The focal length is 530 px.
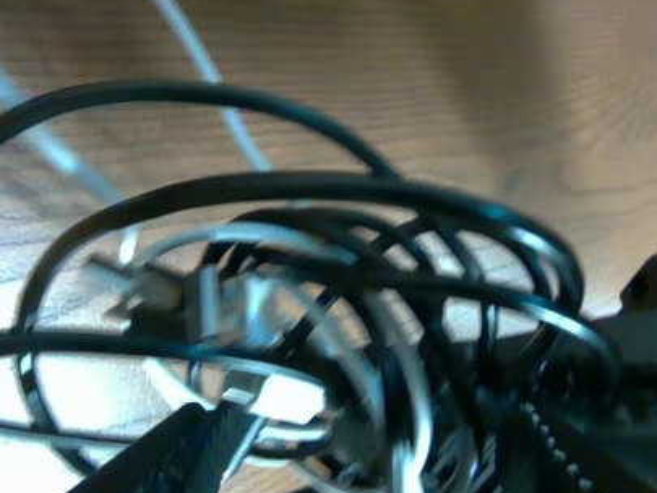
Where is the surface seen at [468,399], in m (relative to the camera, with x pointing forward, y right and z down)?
(0.104, 0.028, 0.031)

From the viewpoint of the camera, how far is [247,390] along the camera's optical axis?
10.0cm

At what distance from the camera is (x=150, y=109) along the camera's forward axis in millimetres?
199

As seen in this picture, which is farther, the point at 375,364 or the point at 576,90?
the point at 576,90

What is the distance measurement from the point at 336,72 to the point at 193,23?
7.2 centimetres

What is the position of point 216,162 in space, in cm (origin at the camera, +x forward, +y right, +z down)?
(22.2, -4.6, -3.5)

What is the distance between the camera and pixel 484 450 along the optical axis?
101 millimetres

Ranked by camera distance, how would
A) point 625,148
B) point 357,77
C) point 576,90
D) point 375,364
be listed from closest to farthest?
point 375,364 < point 357,77 < point 576,90 < point 625,148

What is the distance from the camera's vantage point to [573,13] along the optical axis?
0.37m

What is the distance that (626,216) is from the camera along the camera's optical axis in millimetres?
550

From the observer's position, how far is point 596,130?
1.456 feet

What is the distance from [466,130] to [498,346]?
239mm

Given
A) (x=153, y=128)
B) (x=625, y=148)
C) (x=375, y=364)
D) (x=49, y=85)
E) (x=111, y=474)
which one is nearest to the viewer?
(x=111, y=474)

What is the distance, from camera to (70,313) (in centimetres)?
20.2

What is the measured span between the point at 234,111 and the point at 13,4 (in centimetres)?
8.1

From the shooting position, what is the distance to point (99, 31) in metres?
0.18

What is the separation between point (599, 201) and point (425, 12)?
1.023 ft

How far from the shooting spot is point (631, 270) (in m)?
0.62

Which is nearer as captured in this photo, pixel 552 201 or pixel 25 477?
pixel 25 477

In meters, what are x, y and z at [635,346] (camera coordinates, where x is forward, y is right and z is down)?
(0.108, 0.066, 0.021)

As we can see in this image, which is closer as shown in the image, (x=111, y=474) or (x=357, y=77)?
(x=111, y=474)

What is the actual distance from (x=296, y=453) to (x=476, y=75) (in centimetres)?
26.8

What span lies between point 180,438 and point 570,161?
1.401ft
